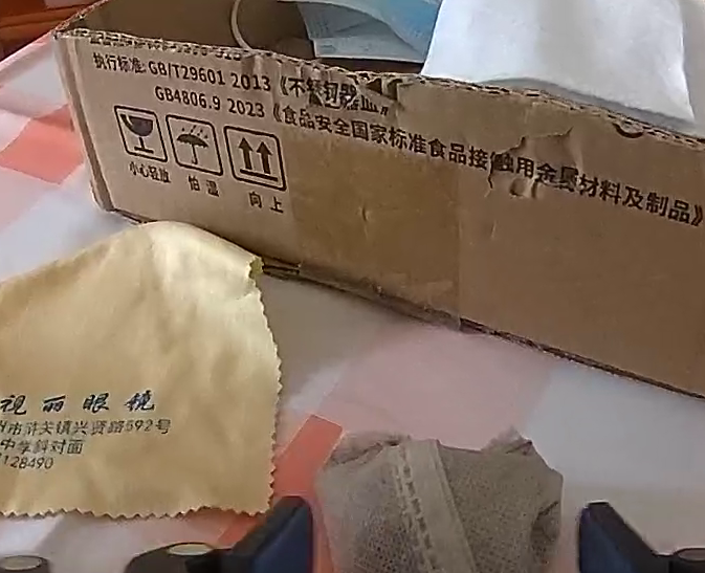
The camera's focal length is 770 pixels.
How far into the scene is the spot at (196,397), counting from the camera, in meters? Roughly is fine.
0.22

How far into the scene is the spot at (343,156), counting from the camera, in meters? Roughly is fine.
0.22

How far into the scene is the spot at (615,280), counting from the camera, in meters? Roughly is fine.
0.19

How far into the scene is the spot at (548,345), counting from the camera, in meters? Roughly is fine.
0.22

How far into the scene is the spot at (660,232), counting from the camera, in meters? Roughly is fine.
0.18

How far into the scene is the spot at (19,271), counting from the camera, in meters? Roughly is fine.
0.28

